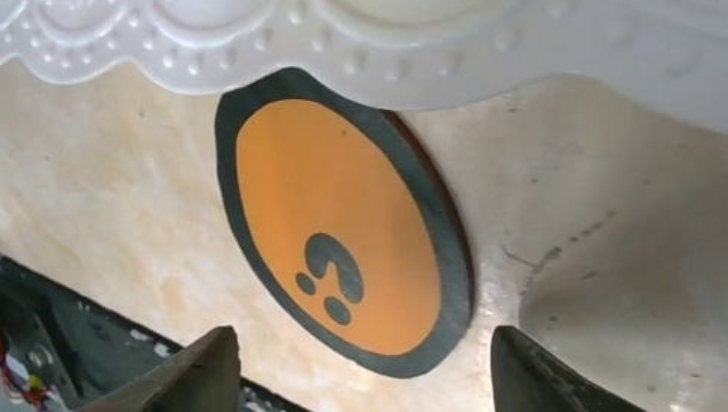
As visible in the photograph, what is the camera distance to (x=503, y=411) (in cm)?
13.5

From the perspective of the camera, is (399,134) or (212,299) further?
(212,299)

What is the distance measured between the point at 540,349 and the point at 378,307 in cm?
6.2

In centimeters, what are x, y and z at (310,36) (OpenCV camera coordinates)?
(-1.0, -3.2, 12.6)

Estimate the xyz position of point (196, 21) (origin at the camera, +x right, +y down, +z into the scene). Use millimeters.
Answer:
(-37, -41, 148)

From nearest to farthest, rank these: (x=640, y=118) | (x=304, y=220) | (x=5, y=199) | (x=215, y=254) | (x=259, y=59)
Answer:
(x=640, y=118) → (x=259, y=59) → (x=304, y=220) → (x=215, y=254) → (x=5, y=199)

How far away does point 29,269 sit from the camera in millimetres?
350

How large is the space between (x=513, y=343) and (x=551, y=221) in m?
0.026

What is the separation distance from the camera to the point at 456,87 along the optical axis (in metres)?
0.108

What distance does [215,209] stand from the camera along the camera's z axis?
0.208m

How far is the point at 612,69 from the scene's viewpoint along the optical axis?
92 mm

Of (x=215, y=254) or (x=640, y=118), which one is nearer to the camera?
(x=640, y=118)

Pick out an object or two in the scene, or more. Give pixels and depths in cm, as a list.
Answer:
- orange coaster [346, 238]: 17.2 cm

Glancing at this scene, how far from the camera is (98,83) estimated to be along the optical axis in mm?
215

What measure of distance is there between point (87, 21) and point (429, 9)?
0.348 ft

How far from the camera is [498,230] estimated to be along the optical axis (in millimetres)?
141

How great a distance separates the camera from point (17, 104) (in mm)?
261

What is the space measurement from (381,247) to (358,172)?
21 mm
